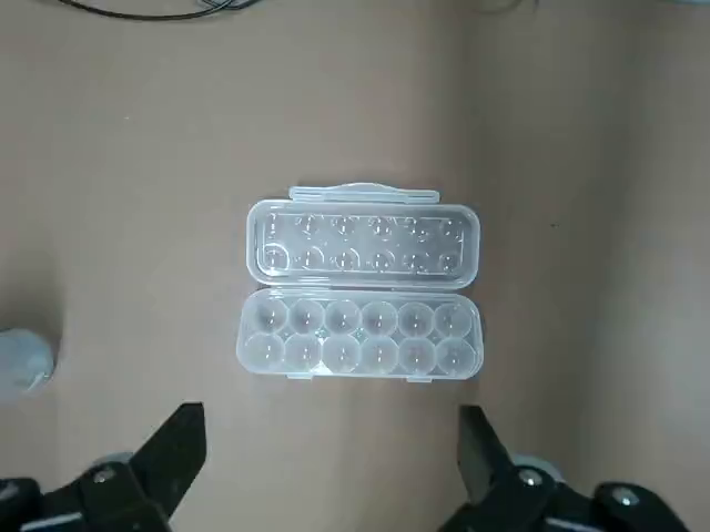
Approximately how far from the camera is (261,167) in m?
0.571

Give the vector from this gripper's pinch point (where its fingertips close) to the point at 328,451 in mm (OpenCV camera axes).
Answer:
(-31, 200, 442)

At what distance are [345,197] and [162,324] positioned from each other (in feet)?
1.003

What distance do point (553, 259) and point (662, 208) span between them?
0.161 meters

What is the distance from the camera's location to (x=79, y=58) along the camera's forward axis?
56.0 centimetres

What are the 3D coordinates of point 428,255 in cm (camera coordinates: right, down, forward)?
(9.6, -2.2, 57.4)

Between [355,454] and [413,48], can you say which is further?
[355,454]

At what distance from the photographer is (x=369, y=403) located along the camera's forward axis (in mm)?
593

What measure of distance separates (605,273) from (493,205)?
0.586 ft

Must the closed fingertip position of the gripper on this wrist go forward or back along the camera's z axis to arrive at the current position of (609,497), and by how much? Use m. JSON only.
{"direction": "back", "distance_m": 0.064}

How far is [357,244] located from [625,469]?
487 millimetres

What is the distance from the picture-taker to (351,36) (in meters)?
0.556

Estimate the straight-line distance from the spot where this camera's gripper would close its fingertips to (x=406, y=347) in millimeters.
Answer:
403

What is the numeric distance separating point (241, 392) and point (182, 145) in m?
0.345

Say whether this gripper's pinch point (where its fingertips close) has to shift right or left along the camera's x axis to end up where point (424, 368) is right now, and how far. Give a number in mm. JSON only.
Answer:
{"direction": "right", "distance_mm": 92}

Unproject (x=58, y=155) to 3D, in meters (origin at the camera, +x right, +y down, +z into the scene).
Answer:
(-0.400, -0.156, 0.571)

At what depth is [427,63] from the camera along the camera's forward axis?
558mm

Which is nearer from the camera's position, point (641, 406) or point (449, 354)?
point (449, 354)

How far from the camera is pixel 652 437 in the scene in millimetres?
592

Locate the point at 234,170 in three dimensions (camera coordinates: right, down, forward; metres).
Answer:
(-0.163, -0.136, 0.572)

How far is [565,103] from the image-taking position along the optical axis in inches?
22.08

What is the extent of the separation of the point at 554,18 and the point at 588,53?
0.064 m

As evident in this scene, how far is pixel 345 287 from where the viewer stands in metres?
0.575

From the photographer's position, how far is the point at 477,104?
562mm
